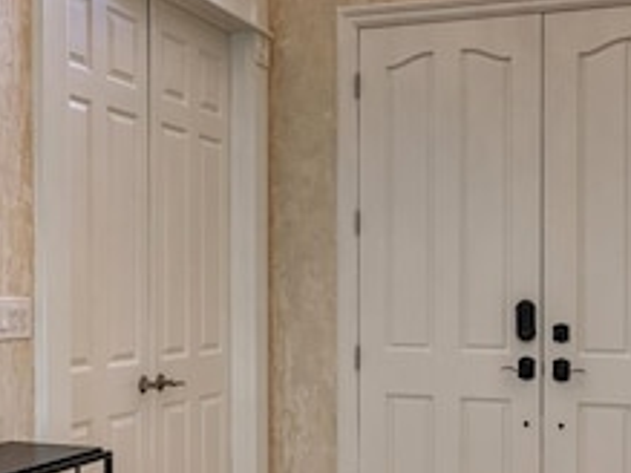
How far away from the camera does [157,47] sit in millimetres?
4051

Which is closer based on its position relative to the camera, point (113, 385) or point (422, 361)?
point (113, 385)

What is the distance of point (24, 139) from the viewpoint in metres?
3.07

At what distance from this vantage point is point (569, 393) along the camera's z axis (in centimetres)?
431

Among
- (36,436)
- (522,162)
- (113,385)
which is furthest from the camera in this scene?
(522,162)

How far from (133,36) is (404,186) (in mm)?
1367

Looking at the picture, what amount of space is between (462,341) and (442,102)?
1.03m

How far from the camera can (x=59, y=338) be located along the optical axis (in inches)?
124

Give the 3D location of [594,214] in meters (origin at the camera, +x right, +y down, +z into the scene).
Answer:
(1.14, -0.08, 4.31)

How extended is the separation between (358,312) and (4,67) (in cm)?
213

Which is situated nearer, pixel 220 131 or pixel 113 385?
pixel 113 385

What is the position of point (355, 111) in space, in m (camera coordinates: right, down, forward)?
(0.18, -0.55, 4.66)

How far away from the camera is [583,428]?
4300 millimetres

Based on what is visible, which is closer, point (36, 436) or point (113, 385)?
point (36, 436)

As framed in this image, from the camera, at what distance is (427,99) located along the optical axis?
15.0 ft

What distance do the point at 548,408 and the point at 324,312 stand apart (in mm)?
1053

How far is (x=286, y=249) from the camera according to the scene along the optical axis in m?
4.74

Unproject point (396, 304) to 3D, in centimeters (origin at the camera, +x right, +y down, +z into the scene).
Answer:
(35, 30, 459)

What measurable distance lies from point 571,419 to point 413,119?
143cm

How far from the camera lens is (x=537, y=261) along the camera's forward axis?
14.3 feet

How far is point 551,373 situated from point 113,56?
2158mm

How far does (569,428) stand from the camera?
14.2ft

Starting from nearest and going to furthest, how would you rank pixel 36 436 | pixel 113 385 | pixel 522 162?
pixel 36 436, pixel 113 385, pixel 522 162
